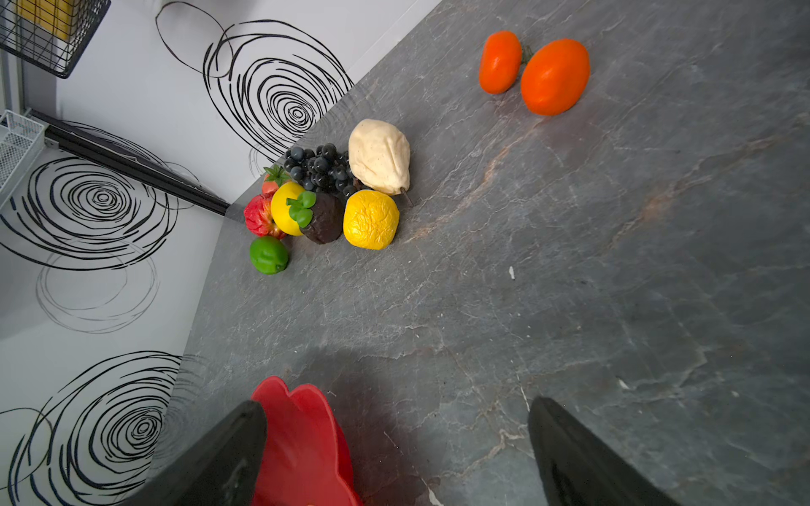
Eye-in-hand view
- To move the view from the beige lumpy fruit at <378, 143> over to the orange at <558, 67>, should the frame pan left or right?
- right
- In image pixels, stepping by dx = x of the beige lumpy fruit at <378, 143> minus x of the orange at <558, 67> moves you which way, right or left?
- left
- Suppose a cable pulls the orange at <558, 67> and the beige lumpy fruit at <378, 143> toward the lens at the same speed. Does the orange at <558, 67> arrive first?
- yes
